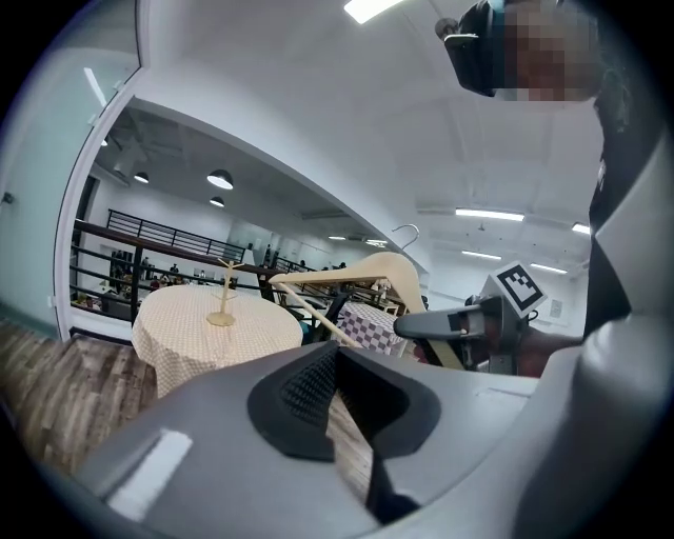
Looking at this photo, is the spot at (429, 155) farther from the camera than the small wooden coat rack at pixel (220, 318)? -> Yes
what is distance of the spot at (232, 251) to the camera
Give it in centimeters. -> Close to 672.5 cm.
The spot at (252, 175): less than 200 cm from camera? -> No
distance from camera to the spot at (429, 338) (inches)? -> The depth is 6.7 in.
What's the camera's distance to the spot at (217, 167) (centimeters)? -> Around 420.7 cm.
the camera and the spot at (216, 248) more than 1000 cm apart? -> No
